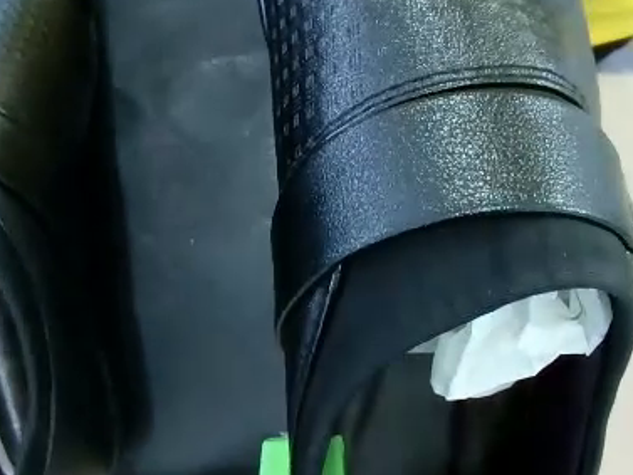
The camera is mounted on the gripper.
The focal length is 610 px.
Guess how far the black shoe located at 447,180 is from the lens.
Approximately 88 mm.
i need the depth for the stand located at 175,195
Approximately 245 mm.
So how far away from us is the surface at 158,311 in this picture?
Approximately 245 mm.
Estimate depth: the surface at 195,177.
Approximately 244 mm.
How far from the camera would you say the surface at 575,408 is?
Approximately 113 mm.
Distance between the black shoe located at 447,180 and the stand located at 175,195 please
Approximately 175 mm.
